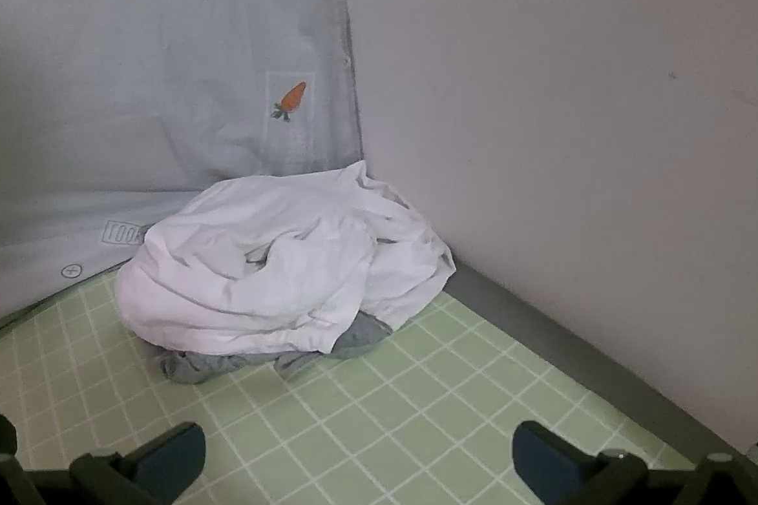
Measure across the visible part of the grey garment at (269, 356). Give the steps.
Actual size: about 24.4 cm
Edge pixels: (166, 377), (391, 332)
Size in the image = sqrt((391 - 166)^2 + (377 - 332)^2) = 229 px
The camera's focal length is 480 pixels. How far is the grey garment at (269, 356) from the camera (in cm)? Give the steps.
Depth = focal length * actual size / size in the image = 480 * 24.4 / 229 = 51.1 cm
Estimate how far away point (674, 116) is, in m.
0.289
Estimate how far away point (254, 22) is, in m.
0.528
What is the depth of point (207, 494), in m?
0.379
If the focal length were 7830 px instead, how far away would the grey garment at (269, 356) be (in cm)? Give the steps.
Depth = focal length * actual size / size in the image = 7830 * 24.4 / 229 = 834.3 cm
